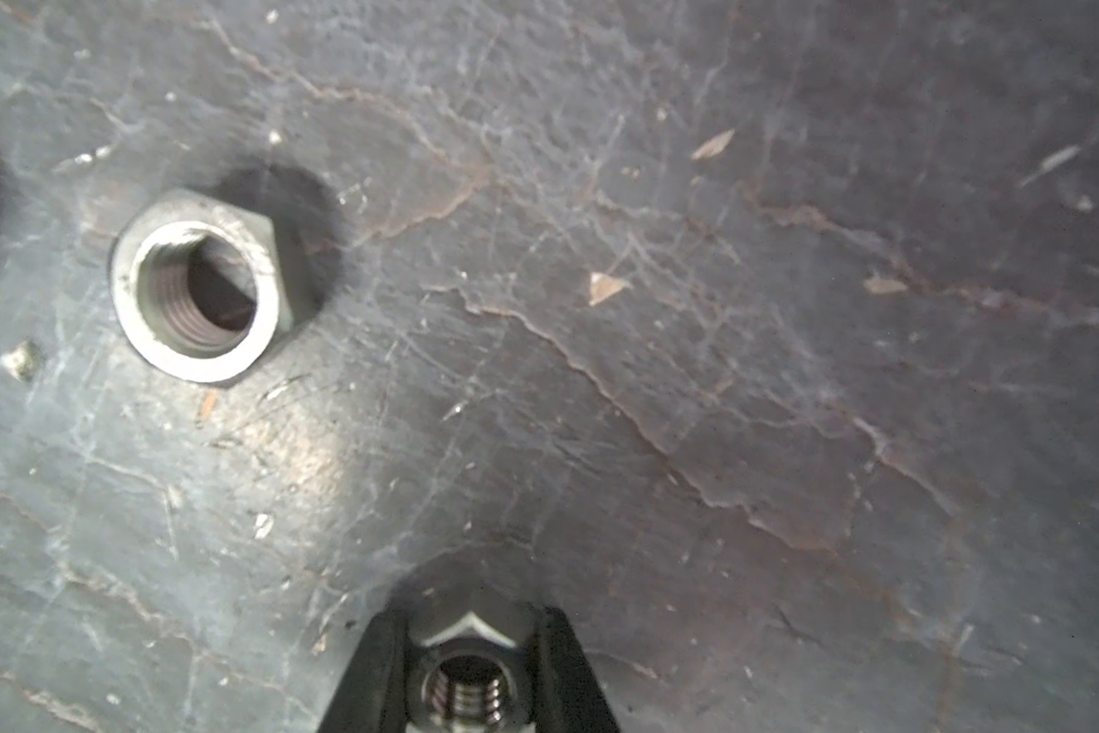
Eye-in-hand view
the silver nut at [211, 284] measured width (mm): 26
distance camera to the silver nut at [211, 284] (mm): 88
